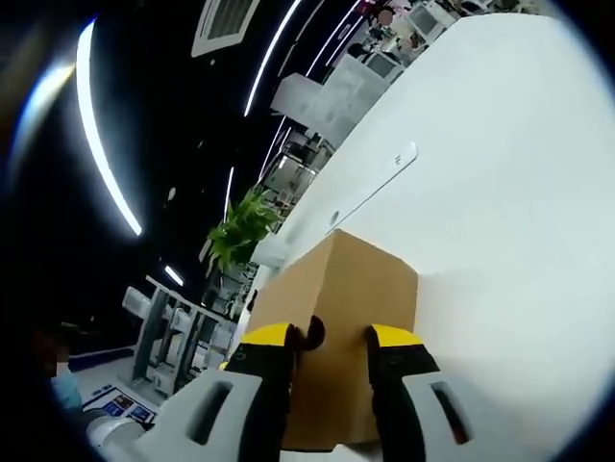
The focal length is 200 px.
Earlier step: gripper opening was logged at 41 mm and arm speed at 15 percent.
(1) Please report the distance between the lens and the thin pale strip at (x=379, y=179).
Solution: Estimated at 0.351m.
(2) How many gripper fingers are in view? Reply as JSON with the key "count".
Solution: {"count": 2}
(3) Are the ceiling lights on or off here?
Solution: Switched on
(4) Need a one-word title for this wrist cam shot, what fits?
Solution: Gripping
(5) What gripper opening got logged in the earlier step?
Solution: 41 mm
